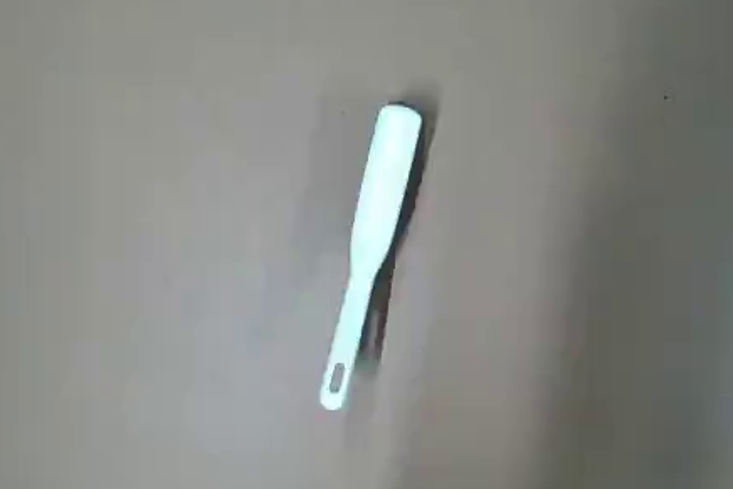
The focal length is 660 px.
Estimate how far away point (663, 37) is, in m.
0.585
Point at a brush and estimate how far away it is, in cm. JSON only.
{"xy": [369, 251], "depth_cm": 58.7}
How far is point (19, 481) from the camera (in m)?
0.719
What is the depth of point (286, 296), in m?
0.657
